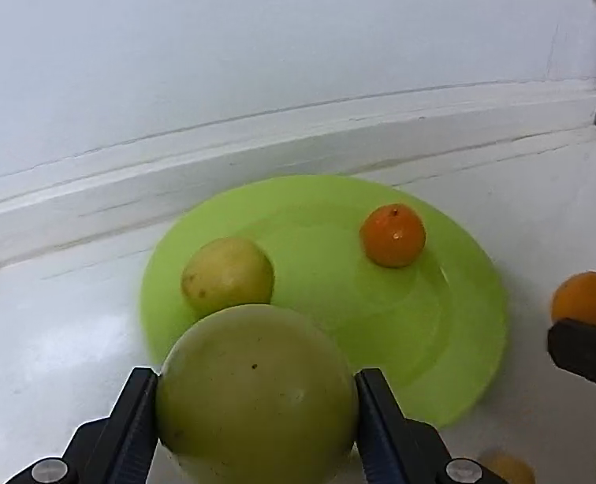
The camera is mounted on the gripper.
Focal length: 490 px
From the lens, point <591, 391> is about 25 cm away.
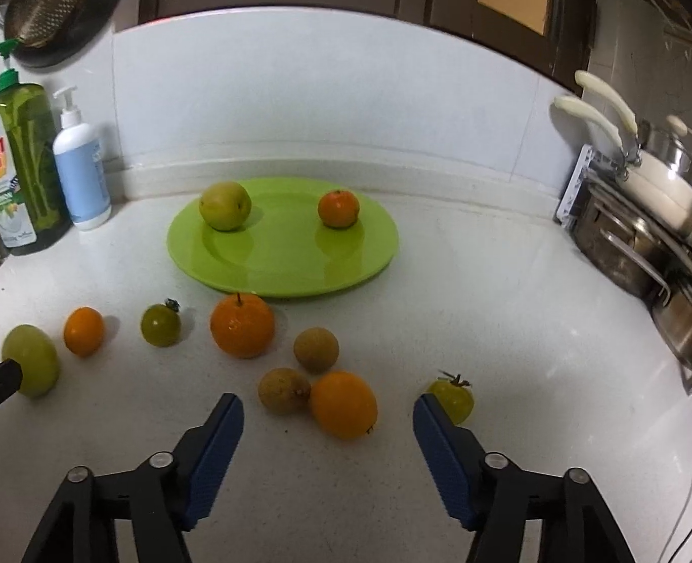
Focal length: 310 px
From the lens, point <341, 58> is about 31 cm away.
